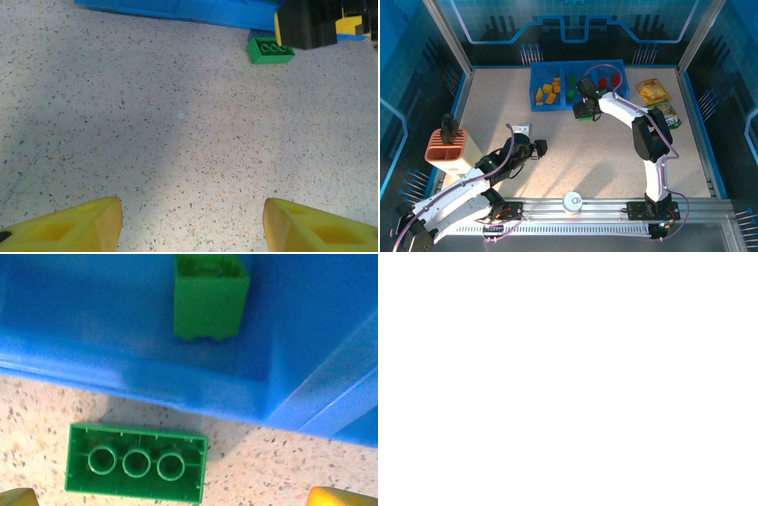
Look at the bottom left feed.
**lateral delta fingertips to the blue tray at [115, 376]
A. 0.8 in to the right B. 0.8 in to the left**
B. 0.8 in to the left

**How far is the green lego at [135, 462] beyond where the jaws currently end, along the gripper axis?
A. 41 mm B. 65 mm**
A. 41 mm

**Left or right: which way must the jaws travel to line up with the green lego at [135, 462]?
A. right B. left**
B. left

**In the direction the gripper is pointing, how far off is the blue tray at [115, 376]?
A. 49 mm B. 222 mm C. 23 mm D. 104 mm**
C. 23 mm

